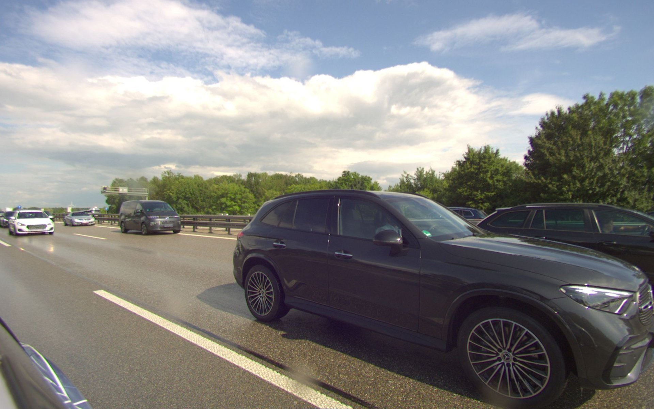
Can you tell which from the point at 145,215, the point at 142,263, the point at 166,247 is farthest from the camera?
the point at 145,215

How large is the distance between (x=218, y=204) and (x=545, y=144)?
61.8 m

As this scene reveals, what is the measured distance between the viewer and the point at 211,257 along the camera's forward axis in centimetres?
1022

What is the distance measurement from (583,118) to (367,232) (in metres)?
36.5

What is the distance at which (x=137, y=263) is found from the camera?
9223mm

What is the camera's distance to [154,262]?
30.5 feet

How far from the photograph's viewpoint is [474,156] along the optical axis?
114 ft

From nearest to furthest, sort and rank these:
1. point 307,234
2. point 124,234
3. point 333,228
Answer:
point 307,234 → point 333,228 → point 124,234

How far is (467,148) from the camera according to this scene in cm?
3506

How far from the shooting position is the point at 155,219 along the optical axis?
1896 cm

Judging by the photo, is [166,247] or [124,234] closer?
[166,247]

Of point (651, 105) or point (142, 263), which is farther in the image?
point (651, 105)

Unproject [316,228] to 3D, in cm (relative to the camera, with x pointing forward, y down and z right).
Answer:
(397, 29, -6)

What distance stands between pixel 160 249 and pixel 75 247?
3911mm

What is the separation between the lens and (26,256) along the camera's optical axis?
11048 mm

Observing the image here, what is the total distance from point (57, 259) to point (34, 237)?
11758 mm

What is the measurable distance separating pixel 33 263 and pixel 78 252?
2.27 m

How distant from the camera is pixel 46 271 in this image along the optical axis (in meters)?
8.13

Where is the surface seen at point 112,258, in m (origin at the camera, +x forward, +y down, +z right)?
(10.27, 1.62, -6.32)

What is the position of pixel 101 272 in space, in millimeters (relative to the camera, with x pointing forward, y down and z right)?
(7991, 1580, -5177)

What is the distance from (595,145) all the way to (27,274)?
115 feet

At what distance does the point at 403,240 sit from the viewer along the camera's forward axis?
4754 mm
